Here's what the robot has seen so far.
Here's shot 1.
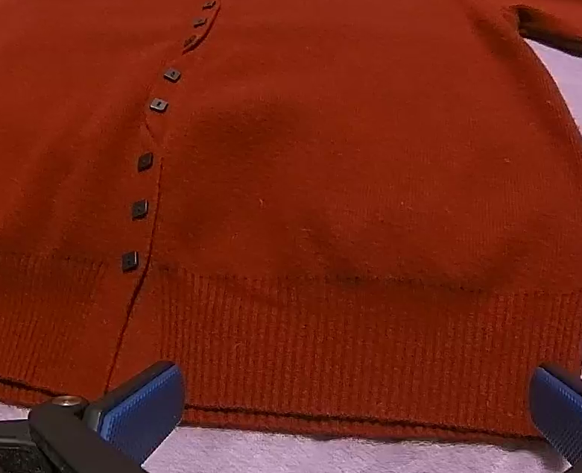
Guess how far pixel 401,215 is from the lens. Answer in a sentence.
That's 26.1 centimetres.

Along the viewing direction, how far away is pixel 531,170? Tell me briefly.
Depth: 26.9 centimetres.

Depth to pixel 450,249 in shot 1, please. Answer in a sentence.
That's 24.8 centimetres.

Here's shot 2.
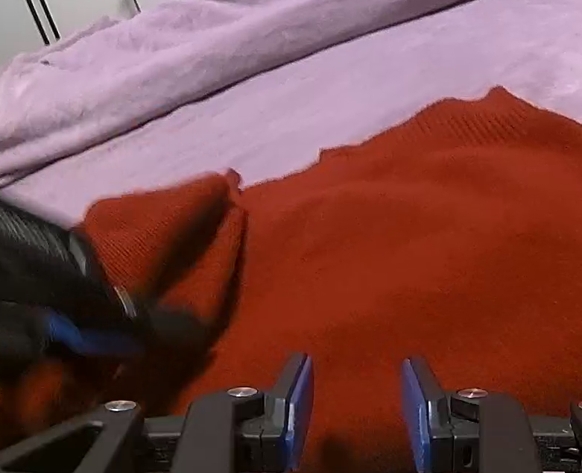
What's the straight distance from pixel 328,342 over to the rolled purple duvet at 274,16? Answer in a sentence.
My estimate is 59.1 centimetres.

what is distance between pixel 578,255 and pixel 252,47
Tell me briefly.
About 58.8 centimetres apart.

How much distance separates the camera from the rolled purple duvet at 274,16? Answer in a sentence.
The rolled purple duvet at 274,16 sits about 69.2 centimetres away.

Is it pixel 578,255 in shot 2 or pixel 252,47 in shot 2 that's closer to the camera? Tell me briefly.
Pixel 578,255 in shot 2, by the look of it.

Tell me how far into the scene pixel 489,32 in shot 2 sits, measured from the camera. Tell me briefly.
Around 52.0 centimetres.

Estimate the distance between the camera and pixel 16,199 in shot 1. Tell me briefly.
Somewhere near 28.4 centimetres.

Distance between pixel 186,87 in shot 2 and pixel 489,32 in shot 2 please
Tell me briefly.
approx 39.1 centimetres

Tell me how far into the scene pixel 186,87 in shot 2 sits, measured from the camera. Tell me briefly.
Around 71.1 centimetres.

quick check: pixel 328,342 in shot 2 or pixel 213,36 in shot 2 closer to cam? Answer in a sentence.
It looks like pixel 328,342 in shot 2 is nearer.

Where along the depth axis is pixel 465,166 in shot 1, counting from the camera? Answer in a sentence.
I'd estimate 27.7 centimetres.

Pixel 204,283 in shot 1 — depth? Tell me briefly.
Close to 26.2 centimetres.

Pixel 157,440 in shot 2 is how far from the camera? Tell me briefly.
Depth: 8.7 centimetres.

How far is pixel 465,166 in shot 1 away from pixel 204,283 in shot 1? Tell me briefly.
Close to 14.5 centimetres.

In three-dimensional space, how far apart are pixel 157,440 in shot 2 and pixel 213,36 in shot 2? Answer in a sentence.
It's about 70.0 centimetres.

